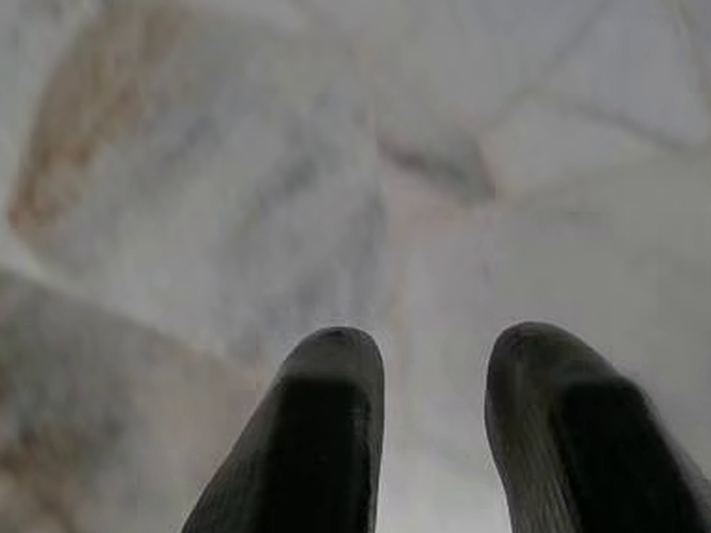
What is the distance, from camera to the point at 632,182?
641 millimetres

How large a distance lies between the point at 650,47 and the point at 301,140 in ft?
1.057

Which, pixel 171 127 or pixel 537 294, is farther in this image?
pixel 171 127

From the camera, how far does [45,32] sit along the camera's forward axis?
0.843 metres

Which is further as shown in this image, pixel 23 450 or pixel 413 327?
pixel 23 450

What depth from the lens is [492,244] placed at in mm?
669

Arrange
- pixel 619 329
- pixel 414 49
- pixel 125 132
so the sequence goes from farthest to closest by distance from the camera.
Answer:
pixel 125 132 → pixel 414 49 → pixel 619 329

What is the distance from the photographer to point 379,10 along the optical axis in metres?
0.715

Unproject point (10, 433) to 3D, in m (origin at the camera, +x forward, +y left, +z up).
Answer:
(0.818, 0.373, -0.181)

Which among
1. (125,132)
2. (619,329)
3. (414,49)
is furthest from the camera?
(125,132)

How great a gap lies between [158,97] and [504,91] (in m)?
0.352

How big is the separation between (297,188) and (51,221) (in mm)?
287

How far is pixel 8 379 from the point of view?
822mm

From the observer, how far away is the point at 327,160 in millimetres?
718

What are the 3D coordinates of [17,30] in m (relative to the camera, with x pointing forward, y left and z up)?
(0.852, 0.371, 0.259)

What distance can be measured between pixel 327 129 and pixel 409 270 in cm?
15.6

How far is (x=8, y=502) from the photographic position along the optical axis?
2.676 ft

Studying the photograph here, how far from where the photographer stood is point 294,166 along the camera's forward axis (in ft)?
2.385

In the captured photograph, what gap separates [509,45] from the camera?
0.679 metres

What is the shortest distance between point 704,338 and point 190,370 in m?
0.473

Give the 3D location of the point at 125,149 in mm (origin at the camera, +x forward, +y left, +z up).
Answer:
(794, 237, 120)

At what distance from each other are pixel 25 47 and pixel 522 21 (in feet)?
1.769
